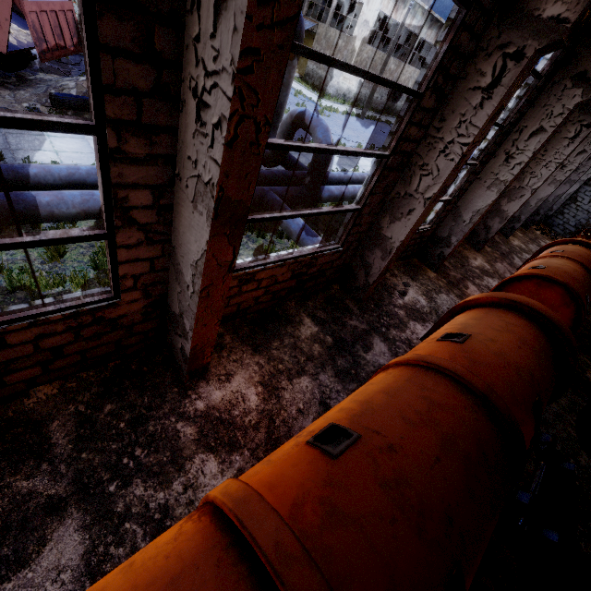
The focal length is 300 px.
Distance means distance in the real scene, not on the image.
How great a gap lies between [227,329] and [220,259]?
2780 millimetres

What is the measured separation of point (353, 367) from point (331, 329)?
0.97 m

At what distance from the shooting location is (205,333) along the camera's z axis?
13.5 ft

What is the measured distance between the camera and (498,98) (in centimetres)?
457

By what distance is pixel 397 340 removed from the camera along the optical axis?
728 cm

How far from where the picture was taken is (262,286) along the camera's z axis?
18.8 ft

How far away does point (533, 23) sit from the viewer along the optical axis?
4.10m

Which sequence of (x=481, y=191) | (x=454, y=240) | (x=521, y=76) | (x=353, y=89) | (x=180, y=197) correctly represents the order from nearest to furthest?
1. (x=180, y=197)
2. (x=521, y=76)
3. (x=481, y=191)
4. (x=454, y=240)
5. (x=353, y=89)

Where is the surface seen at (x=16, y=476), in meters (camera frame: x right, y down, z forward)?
(-3.21, 2.07, 3.39)

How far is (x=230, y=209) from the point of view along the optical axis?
9.24ft

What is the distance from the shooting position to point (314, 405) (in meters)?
5.43

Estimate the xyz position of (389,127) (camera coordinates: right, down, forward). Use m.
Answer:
(10.15, -18.15, 32.00)

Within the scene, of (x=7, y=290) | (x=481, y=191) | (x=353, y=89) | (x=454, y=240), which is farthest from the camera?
(x=353, y=89)

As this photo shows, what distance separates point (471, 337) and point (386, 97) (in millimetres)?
41253

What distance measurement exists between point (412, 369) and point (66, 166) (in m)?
7.76

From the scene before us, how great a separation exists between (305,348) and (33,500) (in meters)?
4.35

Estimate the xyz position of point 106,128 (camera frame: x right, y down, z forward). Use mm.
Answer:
(-1583, -1397, 2477)

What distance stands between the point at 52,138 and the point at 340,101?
101 ft

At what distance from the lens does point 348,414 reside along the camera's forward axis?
10.9ft

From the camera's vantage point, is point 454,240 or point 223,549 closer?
point 223,549

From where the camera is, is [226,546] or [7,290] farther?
[7,290]

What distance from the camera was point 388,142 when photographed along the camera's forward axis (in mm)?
5301
